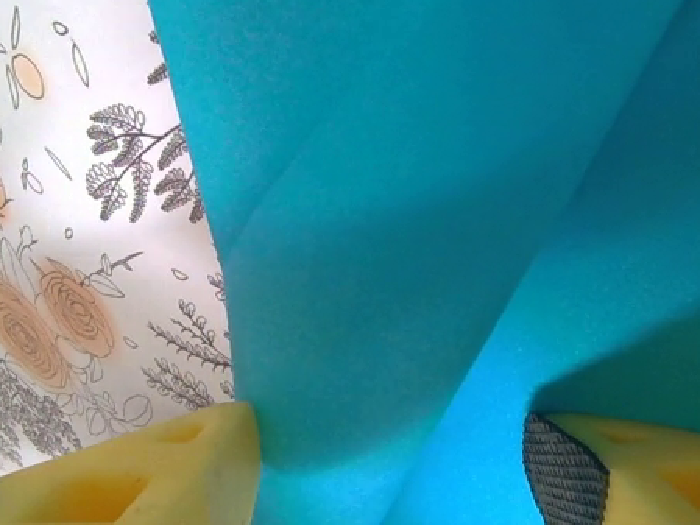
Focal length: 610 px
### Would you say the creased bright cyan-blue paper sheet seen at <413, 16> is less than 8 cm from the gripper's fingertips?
Yes.

